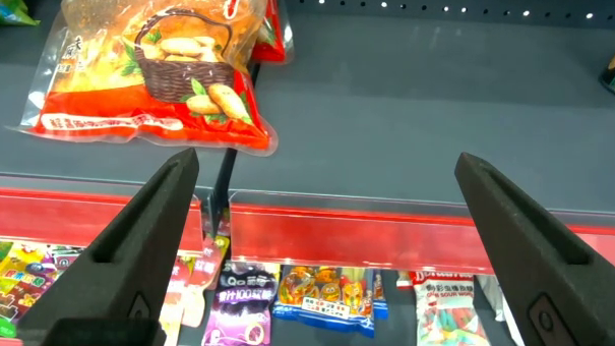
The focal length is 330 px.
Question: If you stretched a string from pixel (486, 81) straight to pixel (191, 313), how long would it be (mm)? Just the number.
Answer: 520

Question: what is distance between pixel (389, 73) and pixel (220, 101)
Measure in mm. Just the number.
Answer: 163

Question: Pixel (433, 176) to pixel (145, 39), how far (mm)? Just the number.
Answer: 199

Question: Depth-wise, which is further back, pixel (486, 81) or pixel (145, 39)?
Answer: pixel (486, 81)

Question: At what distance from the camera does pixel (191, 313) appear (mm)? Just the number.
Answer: 532

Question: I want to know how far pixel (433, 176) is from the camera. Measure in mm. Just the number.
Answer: 213

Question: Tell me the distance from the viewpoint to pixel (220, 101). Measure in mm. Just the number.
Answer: 208

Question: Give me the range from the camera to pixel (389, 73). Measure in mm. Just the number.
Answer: 299

